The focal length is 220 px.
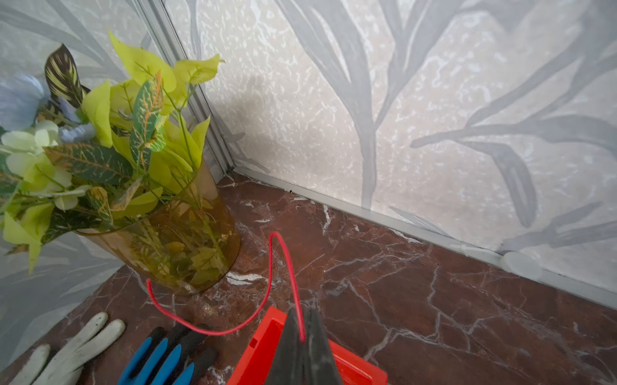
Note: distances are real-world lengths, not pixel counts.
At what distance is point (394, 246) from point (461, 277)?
0.09 meters

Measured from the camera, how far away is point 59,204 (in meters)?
0.20

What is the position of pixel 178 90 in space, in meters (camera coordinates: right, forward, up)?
(-0.150, 0.265, 0.118)

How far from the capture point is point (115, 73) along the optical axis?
385 mm

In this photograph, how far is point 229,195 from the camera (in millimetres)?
492

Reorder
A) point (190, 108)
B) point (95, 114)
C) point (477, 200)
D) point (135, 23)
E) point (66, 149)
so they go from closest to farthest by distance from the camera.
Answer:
1. point (66, 149)
2. point (95, 114)
3. point (477, 200)
4. point (135, 23)
5. point (190, 108)

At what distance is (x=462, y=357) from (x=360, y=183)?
251 millimetres

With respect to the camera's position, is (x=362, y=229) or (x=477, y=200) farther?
(x=362, y=229)

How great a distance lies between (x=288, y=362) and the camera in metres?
0.06

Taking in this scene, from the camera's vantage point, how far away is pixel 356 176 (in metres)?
0.39

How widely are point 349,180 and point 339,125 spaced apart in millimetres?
101

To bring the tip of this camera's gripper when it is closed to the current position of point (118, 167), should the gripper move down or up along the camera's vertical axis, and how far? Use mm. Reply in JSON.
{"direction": "up", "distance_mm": 78}

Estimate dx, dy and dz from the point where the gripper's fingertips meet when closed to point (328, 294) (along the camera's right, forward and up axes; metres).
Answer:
(0.038, 0.208, -0.081)

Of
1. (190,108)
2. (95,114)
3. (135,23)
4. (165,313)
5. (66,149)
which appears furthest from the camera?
(190,108)

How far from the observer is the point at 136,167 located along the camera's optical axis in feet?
0.85

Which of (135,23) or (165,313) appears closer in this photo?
(165,313)

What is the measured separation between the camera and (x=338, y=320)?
0.914 ft

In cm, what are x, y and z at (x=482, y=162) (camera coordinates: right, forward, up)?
(22.0, 26.2, 3.6)

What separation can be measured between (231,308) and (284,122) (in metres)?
0.30

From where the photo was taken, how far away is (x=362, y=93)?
0.956 ft

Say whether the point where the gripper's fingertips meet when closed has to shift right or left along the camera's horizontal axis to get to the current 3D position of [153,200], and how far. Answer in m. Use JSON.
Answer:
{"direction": "left", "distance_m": 0.189}

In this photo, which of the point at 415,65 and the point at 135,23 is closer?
the point at 415,65

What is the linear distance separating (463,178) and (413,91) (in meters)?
0.13

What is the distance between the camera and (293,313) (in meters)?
0.09

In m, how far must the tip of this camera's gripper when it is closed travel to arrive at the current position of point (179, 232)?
0.24

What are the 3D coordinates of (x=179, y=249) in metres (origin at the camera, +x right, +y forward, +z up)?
(-0.164, 0.291, -0.070)
